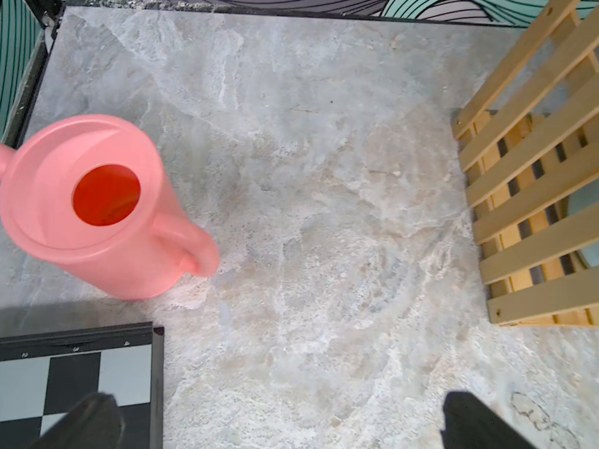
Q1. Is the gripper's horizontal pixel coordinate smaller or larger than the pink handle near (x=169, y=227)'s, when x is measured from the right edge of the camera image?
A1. smaller

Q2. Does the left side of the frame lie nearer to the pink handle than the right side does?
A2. yes

